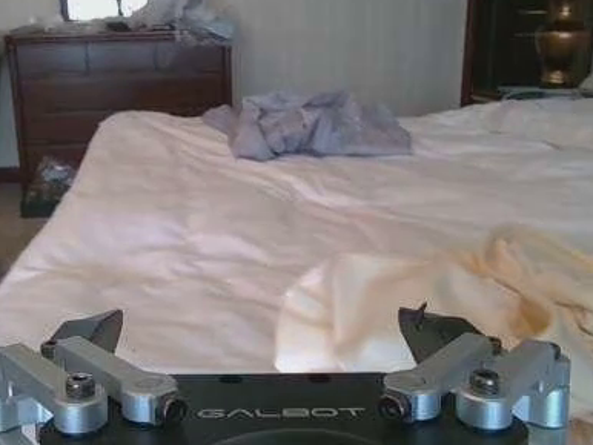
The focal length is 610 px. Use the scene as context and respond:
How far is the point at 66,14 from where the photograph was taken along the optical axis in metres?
3.31

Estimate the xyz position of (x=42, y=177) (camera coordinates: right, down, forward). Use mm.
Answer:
(-1331, -235, 3045)

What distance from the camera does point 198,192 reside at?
944mm

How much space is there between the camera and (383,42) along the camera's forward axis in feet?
12.56

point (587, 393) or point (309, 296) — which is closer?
point (587, 393)

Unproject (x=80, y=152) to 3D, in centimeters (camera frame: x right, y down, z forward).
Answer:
(-115.2, -37.2, 312.1)

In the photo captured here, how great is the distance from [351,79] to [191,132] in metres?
2.49

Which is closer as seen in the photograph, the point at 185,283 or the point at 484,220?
the point at 185,283

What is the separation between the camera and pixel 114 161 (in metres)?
1.19

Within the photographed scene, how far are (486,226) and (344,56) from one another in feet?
10.26

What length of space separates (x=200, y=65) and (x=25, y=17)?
3.691 ft

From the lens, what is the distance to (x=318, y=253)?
731 millimetres

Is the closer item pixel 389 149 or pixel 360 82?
pixel 389 149

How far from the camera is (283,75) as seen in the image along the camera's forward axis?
3.75m

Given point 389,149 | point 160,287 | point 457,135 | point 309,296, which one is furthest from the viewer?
point 457,135

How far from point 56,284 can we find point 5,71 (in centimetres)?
319.1

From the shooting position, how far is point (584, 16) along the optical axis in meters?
2.70

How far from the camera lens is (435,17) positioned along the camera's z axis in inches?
151.73

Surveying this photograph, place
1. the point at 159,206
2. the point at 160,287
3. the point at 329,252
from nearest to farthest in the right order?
the point at 160,287 → the point at 329,252 → the point at 159,206

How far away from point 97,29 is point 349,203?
2551 mm

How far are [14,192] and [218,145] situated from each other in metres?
2.37

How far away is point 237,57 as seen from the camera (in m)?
3.65

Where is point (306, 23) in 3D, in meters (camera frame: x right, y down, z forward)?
(0.061, -1.226, 3.685)
